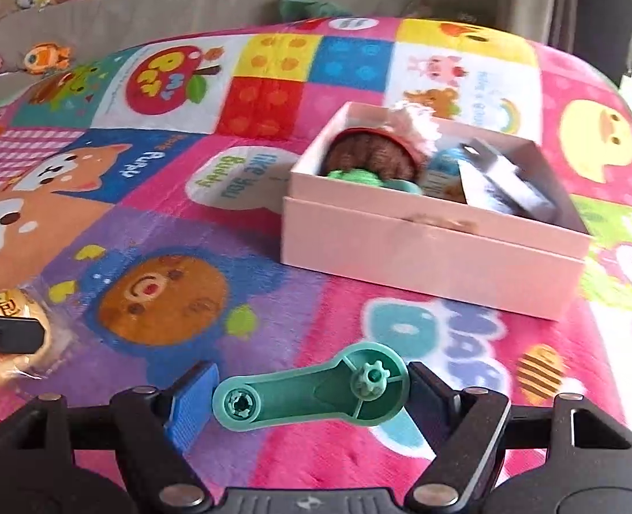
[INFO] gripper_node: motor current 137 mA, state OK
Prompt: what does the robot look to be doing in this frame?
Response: Gripping or handling a green plastic part

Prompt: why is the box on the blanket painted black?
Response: It isn't black, the box is pink.

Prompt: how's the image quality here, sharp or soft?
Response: It's a bit soft, but the main objects are still easy to make out.

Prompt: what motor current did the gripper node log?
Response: 137 mA

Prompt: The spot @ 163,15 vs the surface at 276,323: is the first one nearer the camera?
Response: no

